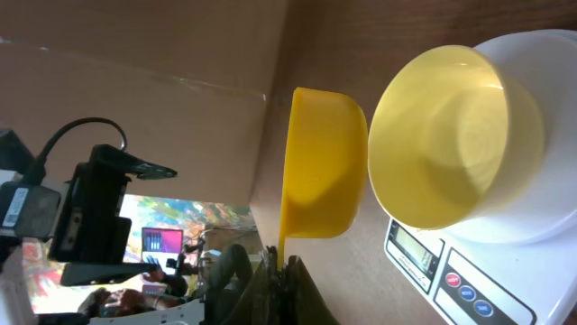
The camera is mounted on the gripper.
Please tell me the depth of point (341,167) as seen from the camera. Use m. Leave out the unit. -> 0.105
Give me the range from the camera to point (138,163). Use m. Leave out the unit. -> 0.304
How much is the distance from point (553,208) to point (384,96) (m)? Leave out the unit. -> 0.129
Is point (550,255) further away from the camera than point (384,96)? (yes/no) -> No
What's the depth of point (553,208) in this frame (m)? Leave out the unit. -> 0.160
i need the depth for point (430,19)
Use m. Leave out the unit. -> 0.315
From where this photo was taken, how far away is point (390,26) (m)? Leave out the unit. -> 0.382
